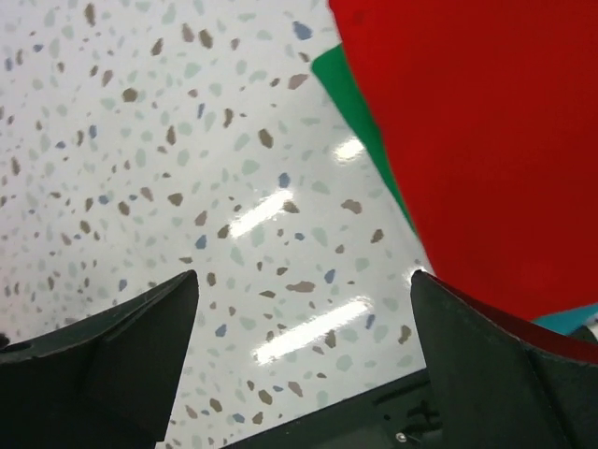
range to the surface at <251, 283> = 39 cm.
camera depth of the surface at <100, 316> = 9 cm.
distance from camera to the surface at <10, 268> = 52 cm.
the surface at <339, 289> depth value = 36 cm.
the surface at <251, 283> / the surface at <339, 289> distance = 10 cm.
